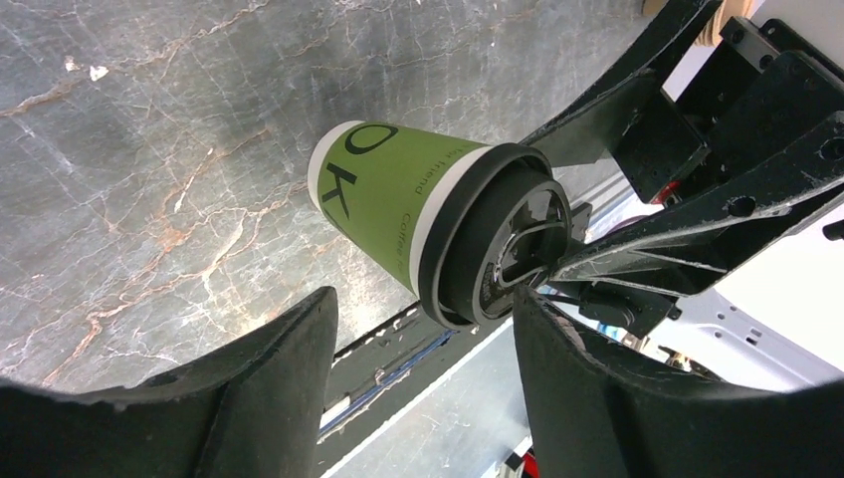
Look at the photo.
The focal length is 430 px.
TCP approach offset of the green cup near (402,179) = 5.5 cm
